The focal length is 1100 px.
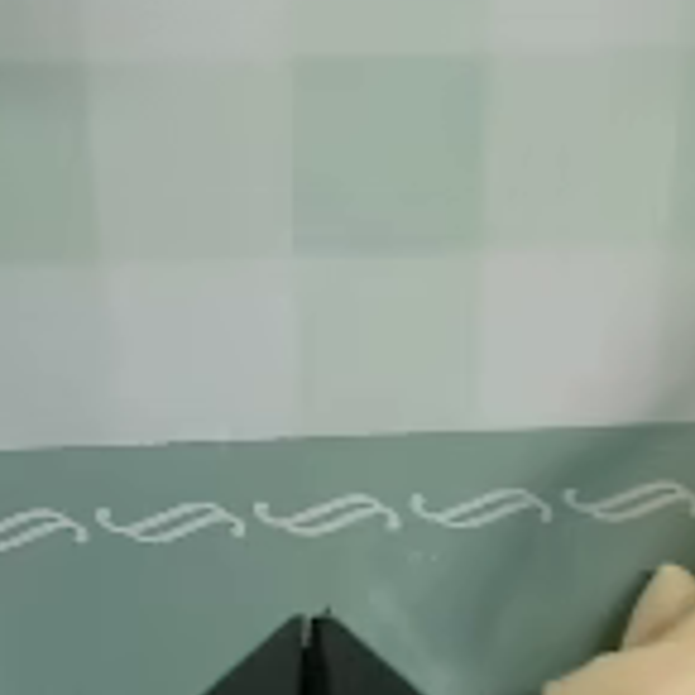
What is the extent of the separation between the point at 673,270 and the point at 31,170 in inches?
5.59

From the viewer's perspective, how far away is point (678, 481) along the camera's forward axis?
0.27 metres

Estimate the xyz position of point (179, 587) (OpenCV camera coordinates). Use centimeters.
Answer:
(-4.1, 5.8, 26.1)

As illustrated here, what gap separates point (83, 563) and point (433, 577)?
8.5cm

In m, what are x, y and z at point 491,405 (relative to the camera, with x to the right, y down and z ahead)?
(0.033, 0.013, 0.256)

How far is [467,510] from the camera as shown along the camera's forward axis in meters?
0.26

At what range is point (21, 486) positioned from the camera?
24.9 cm

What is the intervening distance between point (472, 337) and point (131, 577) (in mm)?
99

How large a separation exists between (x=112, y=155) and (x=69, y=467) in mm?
71

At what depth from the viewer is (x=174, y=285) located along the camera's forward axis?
0.24m

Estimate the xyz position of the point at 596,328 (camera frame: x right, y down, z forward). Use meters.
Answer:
(0.057, -0.004, 0.254)

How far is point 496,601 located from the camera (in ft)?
0.89

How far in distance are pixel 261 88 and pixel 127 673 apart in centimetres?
14.3

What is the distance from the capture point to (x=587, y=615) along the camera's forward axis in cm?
27.4

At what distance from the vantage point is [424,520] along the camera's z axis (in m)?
0.26

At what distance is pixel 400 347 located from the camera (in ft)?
0.82

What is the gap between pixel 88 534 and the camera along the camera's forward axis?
0.834ft

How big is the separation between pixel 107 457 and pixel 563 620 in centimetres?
12.0
